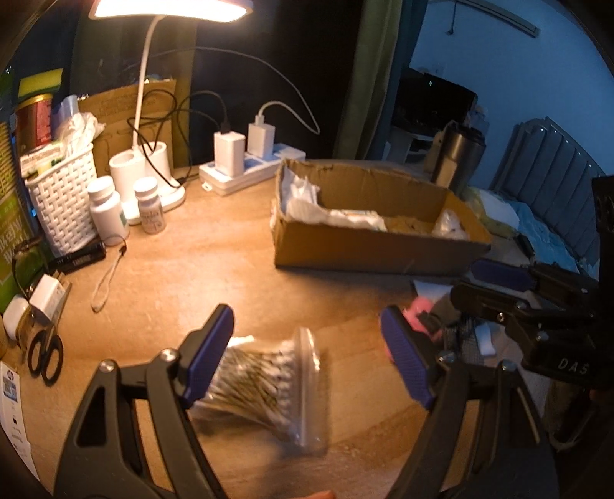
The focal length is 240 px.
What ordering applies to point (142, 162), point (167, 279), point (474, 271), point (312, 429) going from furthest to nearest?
point (142, 162), point (167, 279), point (474, 271), point (312, 429)

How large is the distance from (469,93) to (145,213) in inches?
76.08

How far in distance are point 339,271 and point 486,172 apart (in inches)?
82.59

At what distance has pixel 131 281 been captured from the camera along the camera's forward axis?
191 millimetres

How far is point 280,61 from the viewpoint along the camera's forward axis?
0.59 m

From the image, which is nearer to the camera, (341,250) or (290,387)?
(290,387)

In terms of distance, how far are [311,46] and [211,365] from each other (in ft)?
3.05

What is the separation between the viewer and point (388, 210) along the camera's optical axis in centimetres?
33.1

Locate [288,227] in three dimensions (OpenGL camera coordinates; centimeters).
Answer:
(-1.3, 1.8, -19.4)

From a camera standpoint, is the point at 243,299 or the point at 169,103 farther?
the point at 169,103

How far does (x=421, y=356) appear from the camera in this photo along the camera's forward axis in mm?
72

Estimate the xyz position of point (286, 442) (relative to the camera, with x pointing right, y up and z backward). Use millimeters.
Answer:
(-13, -135, -122)

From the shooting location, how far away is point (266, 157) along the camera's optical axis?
1.248 ft

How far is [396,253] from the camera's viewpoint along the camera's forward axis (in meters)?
0.23

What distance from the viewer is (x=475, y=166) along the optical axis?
345 millimetres

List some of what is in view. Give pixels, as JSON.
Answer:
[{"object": "lit desk lamp", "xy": [168, 7]}]

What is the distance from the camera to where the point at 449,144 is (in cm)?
34.5

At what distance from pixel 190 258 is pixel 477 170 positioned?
2203mm
